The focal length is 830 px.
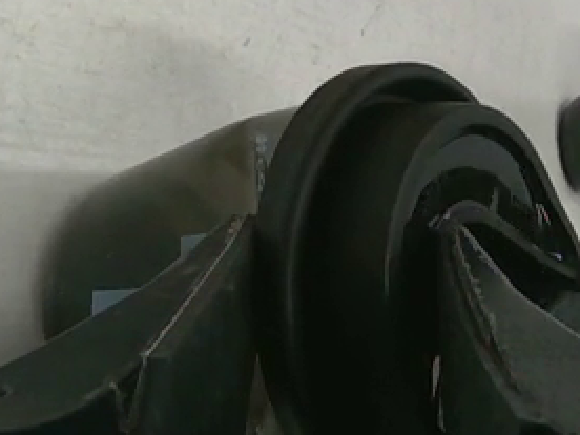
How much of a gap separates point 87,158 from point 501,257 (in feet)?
0.361

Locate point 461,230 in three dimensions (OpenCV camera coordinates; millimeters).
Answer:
(28, 2, 135)

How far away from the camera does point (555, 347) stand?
88 mm

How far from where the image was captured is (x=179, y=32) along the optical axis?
242mm

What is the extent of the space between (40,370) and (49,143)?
0.426ft

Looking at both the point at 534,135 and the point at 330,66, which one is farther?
the point at 534,135

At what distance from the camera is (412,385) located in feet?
0.422

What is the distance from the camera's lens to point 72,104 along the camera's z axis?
212mm

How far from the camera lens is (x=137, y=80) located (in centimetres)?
22.9

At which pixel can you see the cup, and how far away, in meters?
(156,232), 0.177 meters

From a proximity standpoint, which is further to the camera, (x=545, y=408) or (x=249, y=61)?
(x=249, y=61)

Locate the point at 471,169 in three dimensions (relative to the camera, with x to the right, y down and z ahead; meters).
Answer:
(0.035, -0.009, 0.155)

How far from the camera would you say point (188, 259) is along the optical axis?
0.406 ft

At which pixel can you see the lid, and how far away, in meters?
(356,263), 0.130 meters

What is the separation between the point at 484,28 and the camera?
1.334ft

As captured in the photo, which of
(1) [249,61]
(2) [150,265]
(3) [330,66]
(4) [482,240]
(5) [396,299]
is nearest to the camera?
(5) [396,299]

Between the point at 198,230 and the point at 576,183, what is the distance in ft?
1.198

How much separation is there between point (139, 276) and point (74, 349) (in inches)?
3.45

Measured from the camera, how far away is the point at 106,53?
22.1 cm
